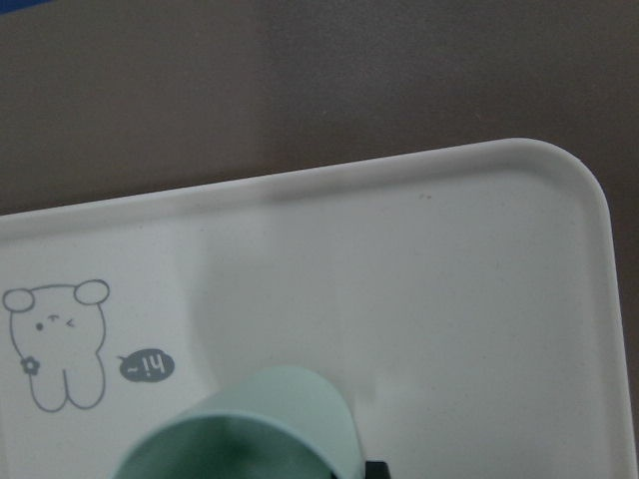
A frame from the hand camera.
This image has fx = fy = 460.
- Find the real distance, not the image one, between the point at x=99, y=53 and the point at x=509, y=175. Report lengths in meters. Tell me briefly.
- Around 0.200 metres, point to point.
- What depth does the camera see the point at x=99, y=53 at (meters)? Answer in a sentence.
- Its depth is about 0.224 metres.
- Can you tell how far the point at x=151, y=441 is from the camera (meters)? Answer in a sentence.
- I'd say 0.188 metres.
